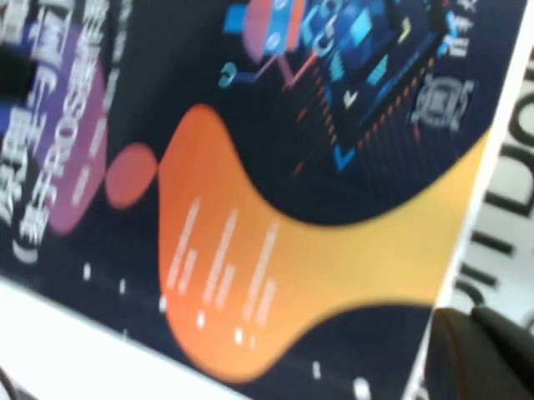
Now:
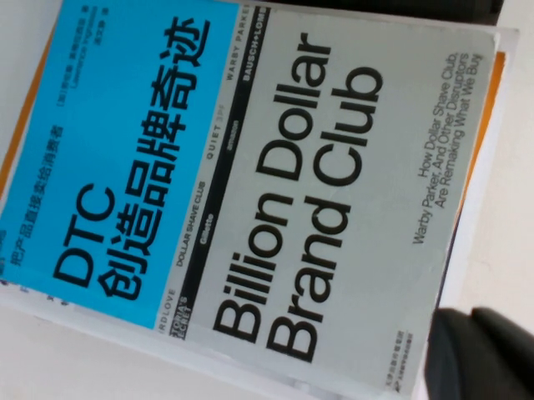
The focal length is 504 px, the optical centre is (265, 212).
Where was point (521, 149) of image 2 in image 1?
out of view
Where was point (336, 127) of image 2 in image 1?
out of view
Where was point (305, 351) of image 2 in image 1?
out of view
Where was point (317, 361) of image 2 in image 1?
out of view
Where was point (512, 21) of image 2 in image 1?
out of view
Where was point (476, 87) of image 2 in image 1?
out of view
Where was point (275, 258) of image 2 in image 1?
hidden
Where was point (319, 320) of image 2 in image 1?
out of view
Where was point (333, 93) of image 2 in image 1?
out of view
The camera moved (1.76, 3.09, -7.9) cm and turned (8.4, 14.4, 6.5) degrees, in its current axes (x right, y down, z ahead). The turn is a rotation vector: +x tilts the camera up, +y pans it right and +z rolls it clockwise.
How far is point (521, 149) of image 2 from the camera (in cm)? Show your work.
Same point in image 1: out of view, so can't triangulate
Depth by eye ≈ 29.6 cm
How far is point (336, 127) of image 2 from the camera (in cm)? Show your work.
Same point in image 1: out of view, so can't triangulate
Depth by eye ≈ 24.2 cm
